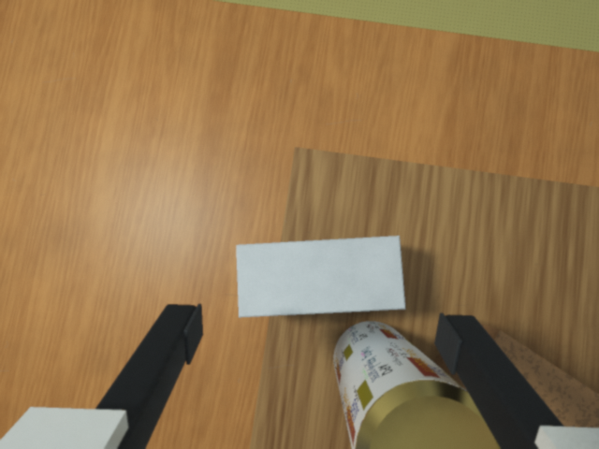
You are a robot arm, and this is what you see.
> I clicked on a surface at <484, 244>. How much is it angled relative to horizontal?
0°
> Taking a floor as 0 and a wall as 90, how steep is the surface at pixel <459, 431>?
0°
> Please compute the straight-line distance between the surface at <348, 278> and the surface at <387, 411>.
8.5 centimeters
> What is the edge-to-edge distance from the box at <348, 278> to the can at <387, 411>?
1.5 centimeters
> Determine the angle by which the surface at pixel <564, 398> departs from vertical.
90°
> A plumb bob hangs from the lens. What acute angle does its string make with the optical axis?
6°
